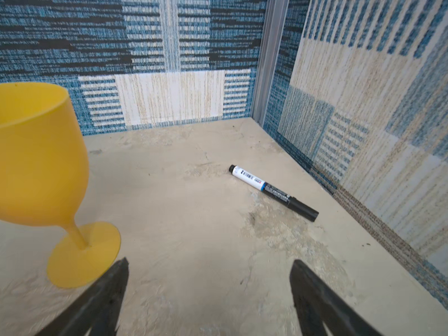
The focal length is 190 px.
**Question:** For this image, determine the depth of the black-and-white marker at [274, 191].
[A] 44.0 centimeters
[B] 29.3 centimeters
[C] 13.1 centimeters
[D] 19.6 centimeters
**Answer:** B

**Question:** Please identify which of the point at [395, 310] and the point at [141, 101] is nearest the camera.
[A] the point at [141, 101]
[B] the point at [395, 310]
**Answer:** B

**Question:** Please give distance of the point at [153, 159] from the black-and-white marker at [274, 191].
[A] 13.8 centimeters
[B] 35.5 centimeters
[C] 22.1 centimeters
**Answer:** C

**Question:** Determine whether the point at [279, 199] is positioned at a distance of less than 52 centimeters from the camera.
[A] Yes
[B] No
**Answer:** A

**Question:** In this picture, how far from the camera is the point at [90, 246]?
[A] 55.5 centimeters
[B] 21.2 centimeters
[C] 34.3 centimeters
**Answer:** B

